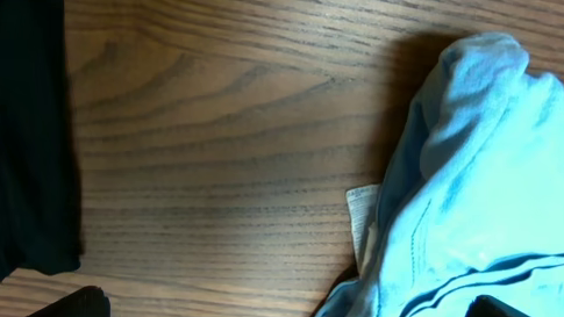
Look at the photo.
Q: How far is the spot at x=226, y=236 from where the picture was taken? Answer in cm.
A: 19.4
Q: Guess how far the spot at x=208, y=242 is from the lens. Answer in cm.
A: 19.4
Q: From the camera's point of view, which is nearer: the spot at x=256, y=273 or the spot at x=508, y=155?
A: spot at x=508, y=155
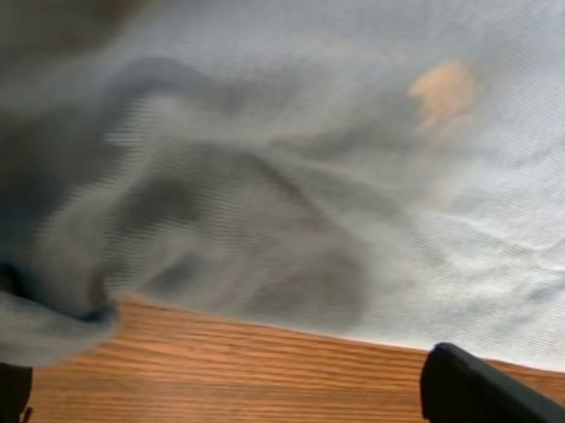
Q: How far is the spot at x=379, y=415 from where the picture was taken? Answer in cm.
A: 18.5
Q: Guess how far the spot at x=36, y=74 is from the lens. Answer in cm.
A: 7.6
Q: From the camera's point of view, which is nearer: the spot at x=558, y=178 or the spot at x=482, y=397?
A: spot at x=482, y=397
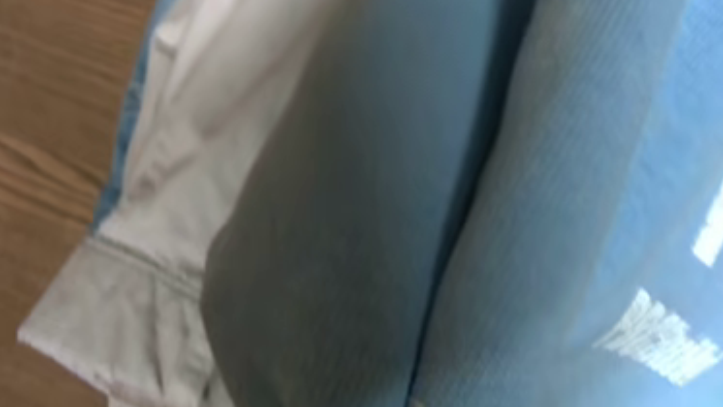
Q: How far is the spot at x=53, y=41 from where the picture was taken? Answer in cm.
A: 37.3
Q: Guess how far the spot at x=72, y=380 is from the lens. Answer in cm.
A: 37.3
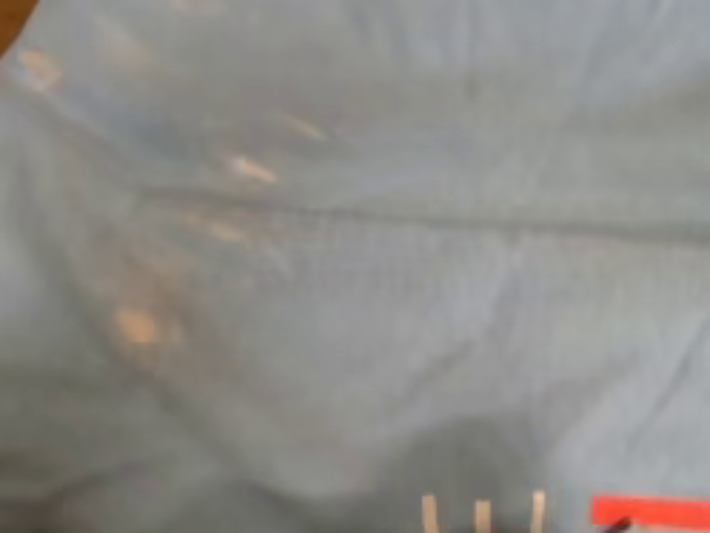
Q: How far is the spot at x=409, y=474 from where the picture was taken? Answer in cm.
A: 22.4
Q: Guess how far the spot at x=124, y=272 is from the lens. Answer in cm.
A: 22.3
